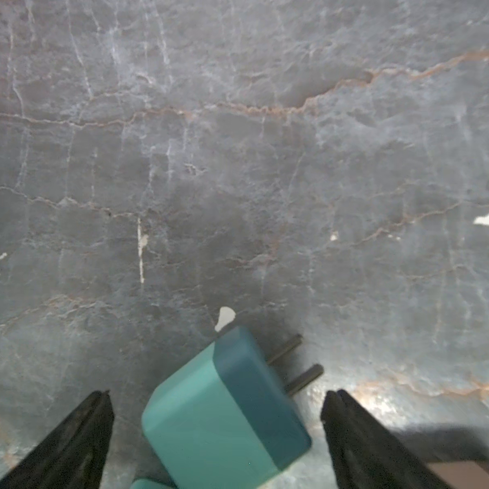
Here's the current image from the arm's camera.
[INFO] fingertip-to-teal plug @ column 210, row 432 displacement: 0.2cm left; 0.5cm down; 0.6cm back
